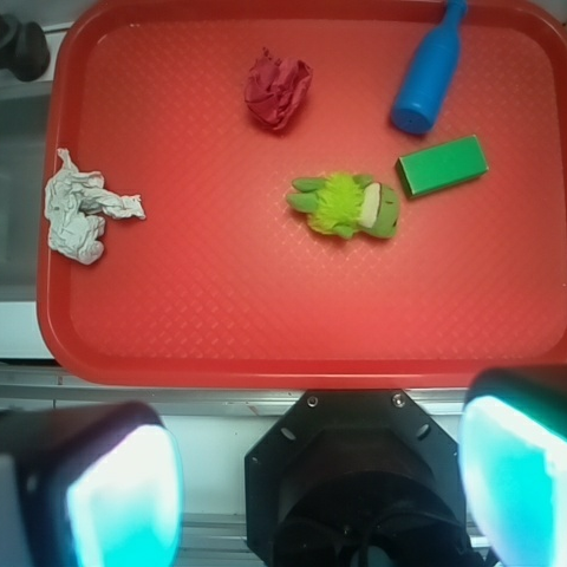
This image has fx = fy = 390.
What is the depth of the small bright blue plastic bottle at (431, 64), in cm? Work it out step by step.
Actual span ≈ 3.1 cm
Endpoints: (413, 57), (452, 73)
Apparent span = √((452 - 413)² + (73 - 57)²) = 42 px
Depth = focal length × actual span / apparent span = 390 × 3.1 / 42 = 28.8 cm
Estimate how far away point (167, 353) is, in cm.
28.2
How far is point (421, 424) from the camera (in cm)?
25.8
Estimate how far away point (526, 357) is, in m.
0.29
